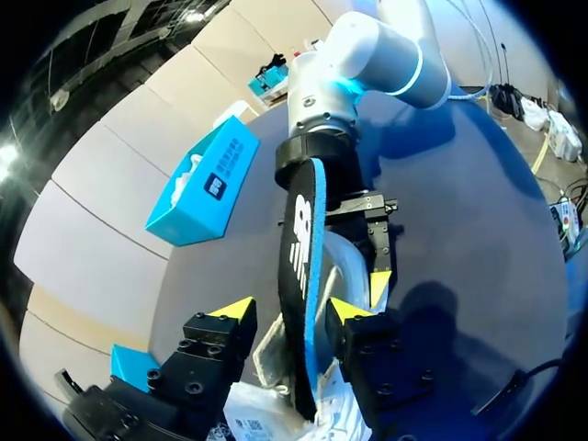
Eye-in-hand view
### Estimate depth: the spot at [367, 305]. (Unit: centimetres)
around 15.0 cm

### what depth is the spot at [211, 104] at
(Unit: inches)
around 77.9 in

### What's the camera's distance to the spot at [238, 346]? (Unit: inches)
around 3.1 in

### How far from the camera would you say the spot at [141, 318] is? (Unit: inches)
around 44.6 in

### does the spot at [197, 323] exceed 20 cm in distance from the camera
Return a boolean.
false

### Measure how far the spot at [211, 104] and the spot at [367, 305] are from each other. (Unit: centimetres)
around 267.4 cm

